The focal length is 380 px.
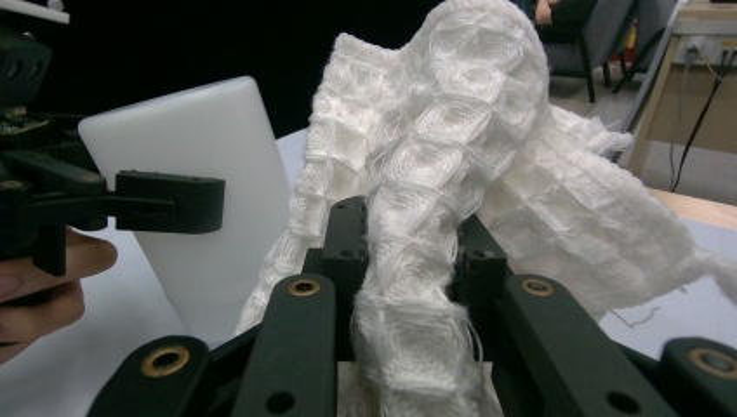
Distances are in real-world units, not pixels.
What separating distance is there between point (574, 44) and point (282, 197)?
338.3cm

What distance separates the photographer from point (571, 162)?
0.107 meters

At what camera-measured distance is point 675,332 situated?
0.232 m

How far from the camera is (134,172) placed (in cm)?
14.9

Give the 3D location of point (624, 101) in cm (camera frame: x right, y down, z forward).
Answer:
(196.2, -81.2, 285.8)

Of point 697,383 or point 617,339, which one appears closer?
point 697,383

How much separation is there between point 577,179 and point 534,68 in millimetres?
32

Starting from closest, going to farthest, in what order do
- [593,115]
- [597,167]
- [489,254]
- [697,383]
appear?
[697,383]
[489,254]
[597,167]
[593,115]

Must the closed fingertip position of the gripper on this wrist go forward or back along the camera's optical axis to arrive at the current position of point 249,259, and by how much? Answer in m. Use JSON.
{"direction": "forward", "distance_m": 0.083}

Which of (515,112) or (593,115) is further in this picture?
(593,115)

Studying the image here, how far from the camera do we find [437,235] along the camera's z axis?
0.084m

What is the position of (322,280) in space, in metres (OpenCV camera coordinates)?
(-0.009, 0.015, 0.076)

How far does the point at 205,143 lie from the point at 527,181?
0.439ft

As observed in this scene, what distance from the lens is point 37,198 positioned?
130 millimetres

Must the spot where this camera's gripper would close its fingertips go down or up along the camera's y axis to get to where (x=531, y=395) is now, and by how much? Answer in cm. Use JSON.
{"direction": "down", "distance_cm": 2.5}

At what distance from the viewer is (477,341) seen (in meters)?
0.081

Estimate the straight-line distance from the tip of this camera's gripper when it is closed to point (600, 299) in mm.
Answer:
66

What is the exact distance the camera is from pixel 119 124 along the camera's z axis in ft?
0.514

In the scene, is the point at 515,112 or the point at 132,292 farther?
the point at 132,292

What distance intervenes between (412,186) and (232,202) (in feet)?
0.399

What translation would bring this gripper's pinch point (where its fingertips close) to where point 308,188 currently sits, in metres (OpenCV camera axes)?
(-0.030, -0.014, 0.027)

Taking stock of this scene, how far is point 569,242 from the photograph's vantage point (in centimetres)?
10.6

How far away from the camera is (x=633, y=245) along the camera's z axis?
0.103 meters

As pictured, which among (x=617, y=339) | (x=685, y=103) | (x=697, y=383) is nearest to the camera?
(x=697, y=383)

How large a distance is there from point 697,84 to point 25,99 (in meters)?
1.639

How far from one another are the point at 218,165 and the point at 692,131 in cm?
160.0

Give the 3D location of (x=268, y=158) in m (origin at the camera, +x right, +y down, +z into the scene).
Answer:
(-0.049, -0.024, 0.187)
